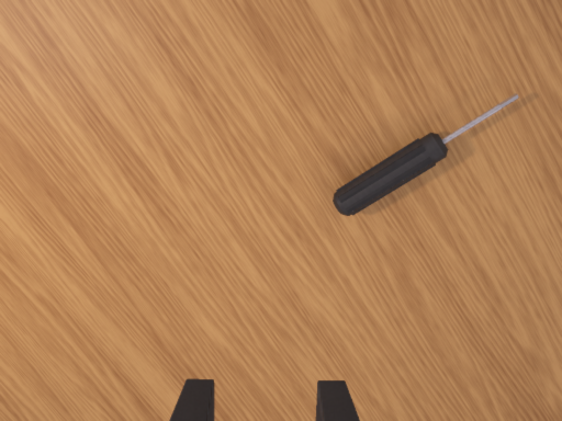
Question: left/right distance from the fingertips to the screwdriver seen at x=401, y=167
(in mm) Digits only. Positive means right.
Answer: +73

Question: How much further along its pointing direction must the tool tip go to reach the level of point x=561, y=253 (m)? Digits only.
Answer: 0.209

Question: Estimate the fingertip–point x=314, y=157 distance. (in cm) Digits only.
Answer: 22.9

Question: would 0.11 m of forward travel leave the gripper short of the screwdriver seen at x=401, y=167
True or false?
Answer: True.

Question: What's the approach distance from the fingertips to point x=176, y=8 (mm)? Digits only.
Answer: 232

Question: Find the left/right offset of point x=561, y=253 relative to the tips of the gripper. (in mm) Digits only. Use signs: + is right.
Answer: +174

